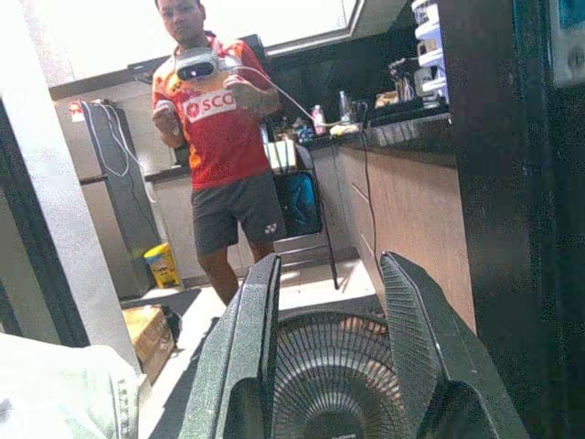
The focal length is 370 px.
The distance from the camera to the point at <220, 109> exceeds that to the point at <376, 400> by 33.5 inches.
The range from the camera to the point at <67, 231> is 42.6 inches.
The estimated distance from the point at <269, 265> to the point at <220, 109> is 51.6 inches.
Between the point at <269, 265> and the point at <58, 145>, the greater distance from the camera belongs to the point at <58, 145>.
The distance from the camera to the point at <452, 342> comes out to 2.9 inches.
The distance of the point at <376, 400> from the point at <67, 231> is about 39.0 inches.
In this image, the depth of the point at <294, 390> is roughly 19.7 inches.
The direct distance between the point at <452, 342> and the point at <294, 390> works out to 18.8 inches.
